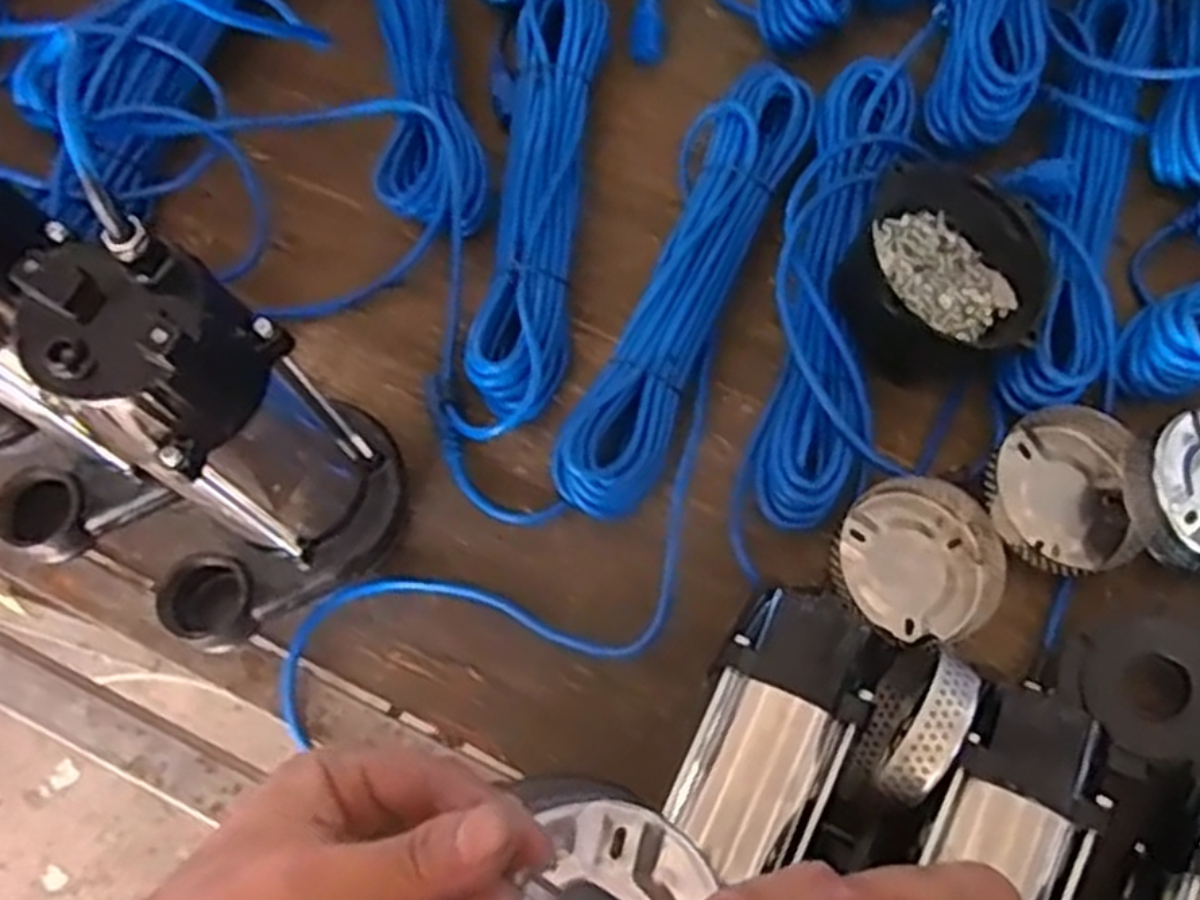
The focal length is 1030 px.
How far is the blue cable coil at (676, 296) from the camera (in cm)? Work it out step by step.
Endpoints: (778, 68), (582, 513)
Actual size ≈ 33.7 cm
Apparent size = sqrt((778 - 582)^2 + (513 - 68)^2) = 486 px
Depth = focal length * actual size / apparent size = 1030 * 33.7 / 486 = 71.4 cm
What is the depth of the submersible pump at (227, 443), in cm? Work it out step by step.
Endpoints: (1, 183), (369, 568)
Actual size ≈ 28.4 cm
Apparent size = sqrt((369 - 1)^2 + (568 - 183)^2) = 533 px
Depth = focal length * actual size / apparent size = 1030 * 28.4 / 533 = 54.9 cm
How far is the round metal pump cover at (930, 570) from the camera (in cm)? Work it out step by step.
Endpoints: (832, 561), (1008, 561)
Actual size ≈ 11.2 cm
Apparent size = 1008 - 832 = 176 px
Depth = focal length * actual size / apparent size = 1030 * 11.2 / 176 = 65.5 cm
